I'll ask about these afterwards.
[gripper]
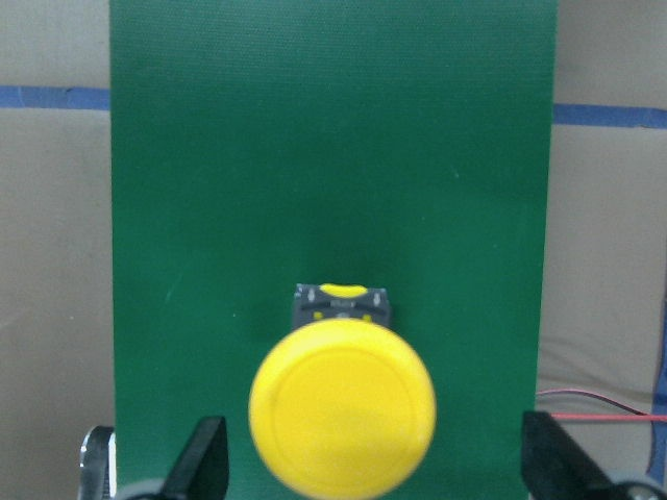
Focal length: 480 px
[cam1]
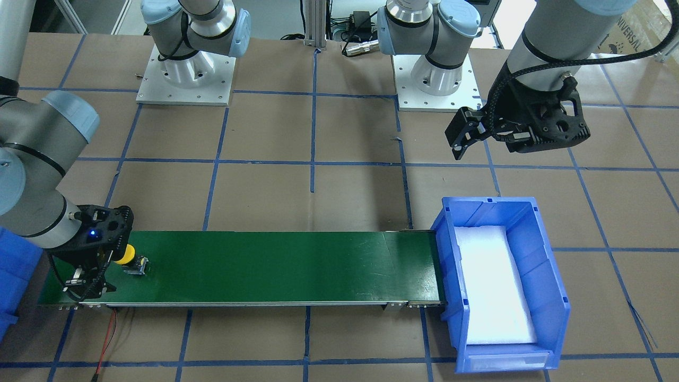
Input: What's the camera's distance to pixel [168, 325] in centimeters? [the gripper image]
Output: 16.7 cm.
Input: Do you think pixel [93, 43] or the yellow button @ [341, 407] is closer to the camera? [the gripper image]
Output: The yellow button @ [341, 407].
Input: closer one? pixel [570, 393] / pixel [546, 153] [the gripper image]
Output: Pixel [546, 153].
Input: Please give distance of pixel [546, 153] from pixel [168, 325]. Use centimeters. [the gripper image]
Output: 14.2 cm.
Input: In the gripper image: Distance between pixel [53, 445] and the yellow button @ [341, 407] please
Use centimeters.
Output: 19.7 cm.
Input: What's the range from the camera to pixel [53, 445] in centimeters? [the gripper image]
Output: 24.6 cm.
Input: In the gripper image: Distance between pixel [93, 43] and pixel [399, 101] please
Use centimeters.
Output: 15.9 cm.
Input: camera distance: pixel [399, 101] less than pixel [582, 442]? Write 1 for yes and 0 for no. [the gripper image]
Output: 1
